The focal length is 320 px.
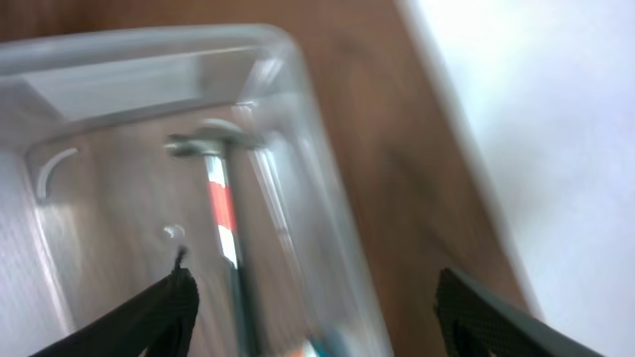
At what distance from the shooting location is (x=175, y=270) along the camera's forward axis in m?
0.238

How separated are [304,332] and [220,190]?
13.6cm

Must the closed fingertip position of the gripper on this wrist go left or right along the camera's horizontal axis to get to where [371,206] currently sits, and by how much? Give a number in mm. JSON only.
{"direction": "right", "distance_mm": 53}

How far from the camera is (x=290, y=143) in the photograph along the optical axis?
0.280 metres

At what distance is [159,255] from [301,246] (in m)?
0.110

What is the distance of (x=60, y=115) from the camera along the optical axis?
0.198m

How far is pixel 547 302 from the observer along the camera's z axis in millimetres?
342

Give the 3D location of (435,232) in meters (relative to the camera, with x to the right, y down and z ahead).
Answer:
(0.121, 0.056, 0.323)

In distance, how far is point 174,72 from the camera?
18.6cm

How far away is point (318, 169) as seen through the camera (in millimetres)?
287

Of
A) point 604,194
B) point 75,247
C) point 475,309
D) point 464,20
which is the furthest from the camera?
point 464,20

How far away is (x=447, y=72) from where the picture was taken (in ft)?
1.116

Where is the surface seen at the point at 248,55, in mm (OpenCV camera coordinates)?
(-39, -72, 190)

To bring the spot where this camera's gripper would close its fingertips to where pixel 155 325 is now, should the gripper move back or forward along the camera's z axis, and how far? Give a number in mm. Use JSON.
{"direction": "back", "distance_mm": 23}

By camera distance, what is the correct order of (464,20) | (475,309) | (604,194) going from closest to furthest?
(475,309)
(604,194)
(464,20)

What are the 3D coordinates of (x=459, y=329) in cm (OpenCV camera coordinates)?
(3.7, 3.9, 8.2)

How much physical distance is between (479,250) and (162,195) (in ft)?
1.029

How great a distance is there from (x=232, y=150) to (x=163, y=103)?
6.1cm

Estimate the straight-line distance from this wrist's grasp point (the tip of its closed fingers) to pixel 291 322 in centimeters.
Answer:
19.0

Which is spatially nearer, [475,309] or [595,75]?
[475,309]

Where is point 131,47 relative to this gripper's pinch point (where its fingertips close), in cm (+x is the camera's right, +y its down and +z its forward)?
(-8.9, -9.8, 6.0)

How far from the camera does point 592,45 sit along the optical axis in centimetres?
22.4

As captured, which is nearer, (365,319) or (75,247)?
(75,247)

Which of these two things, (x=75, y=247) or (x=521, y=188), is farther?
(x=521, y=188)

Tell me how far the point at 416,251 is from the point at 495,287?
0.360 feet

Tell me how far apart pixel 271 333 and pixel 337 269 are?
0.248 ft

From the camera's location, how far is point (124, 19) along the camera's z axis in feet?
0.804
